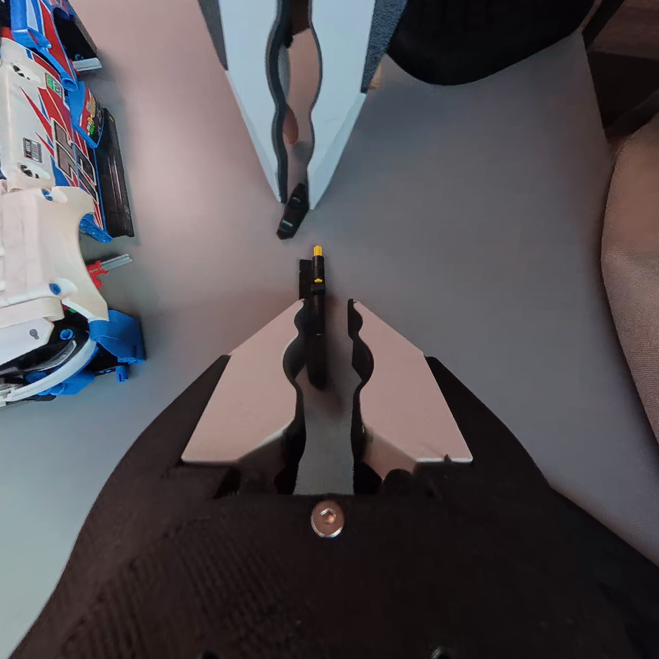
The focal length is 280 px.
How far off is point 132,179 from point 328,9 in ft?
0.494

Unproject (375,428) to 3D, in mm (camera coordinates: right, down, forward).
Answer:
(12, 25, 71)

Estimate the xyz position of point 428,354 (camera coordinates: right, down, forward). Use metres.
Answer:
(0.057, 0.014, 0.160)

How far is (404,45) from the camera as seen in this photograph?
20.6 centimetres

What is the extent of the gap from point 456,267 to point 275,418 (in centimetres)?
15.2

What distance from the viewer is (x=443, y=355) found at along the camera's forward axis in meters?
0.160

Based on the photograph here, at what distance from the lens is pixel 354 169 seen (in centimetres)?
19.0

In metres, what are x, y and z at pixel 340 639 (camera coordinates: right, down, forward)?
(0.002, 0.042, 0.038)

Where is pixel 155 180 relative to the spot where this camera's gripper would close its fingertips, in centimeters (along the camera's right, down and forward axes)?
(-11.5, -8.4, 3.0)

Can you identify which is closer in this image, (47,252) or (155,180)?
(47,252)

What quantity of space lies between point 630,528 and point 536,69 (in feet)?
1.039

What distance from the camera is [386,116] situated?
20.3 centimetres

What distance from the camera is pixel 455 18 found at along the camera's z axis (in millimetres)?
201

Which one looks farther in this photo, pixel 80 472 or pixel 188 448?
pixel 80 472

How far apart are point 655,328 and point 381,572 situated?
0.210m

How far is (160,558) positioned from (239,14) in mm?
185

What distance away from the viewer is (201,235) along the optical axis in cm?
17.4

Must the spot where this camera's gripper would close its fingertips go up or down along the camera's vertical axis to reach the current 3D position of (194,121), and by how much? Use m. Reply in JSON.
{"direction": "up", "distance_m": 0.133}

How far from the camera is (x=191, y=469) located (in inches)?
2.43

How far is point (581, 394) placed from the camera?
157 mm

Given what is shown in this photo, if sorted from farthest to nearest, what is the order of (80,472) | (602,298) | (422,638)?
(602,298), (80,472), (422,638)

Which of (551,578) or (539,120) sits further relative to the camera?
(539,120)

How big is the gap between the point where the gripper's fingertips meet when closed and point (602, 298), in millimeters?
172

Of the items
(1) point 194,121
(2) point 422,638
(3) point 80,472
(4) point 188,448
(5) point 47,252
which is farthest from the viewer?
(1) point 194,121

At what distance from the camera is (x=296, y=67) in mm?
211

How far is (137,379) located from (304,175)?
0.533 feet

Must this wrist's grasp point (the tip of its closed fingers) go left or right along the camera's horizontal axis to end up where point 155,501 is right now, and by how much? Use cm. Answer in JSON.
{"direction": "left", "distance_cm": 3.5}
